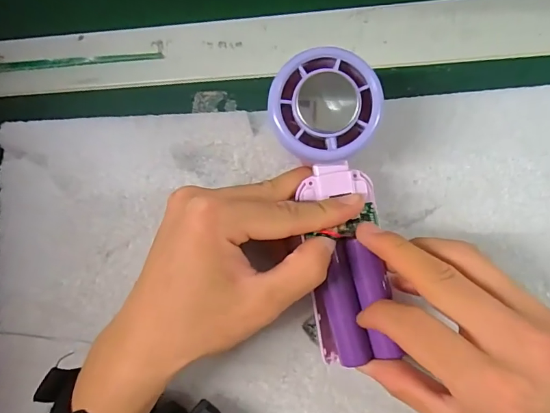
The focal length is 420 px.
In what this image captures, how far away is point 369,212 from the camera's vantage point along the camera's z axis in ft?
0.742

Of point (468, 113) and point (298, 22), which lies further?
point (298, 22)

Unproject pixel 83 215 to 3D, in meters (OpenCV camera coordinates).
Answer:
(-0.125, 0.006, 0.273)

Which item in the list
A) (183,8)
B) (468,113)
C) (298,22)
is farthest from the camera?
(183,8)

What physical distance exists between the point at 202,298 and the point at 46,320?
0.144 metres

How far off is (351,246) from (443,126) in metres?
0.095

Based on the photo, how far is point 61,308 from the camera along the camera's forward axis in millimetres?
269

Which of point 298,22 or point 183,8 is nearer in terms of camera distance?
point 298,22

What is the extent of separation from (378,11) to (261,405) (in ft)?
0.839

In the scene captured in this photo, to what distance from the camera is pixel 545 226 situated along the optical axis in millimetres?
238

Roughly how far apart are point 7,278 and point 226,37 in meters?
0.217

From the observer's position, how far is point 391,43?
266 millimetres

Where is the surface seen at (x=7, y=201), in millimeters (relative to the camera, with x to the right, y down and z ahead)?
(-179, -3, 280)

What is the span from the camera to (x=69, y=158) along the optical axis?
27.7 centimetres

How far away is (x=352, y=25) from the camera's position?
271 mm

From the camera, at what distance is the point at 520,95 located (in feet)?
0.803

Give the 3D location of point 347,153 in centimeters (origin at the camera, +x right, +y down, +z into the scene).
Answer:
(3.6, -2.6, 20.6)

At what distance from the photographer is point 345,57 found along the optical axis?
0.205 metres

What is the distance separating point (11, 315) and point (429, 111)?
297 millimetres

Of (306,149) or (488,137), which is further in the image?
(488,137)

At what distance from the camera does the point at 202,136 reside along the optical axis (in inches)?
10.49

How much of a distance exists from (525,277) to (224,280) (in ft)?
0.562

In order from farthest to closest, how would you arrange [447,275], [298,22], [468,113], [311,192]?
[298,22], [468,113], [311,192], [447,275]
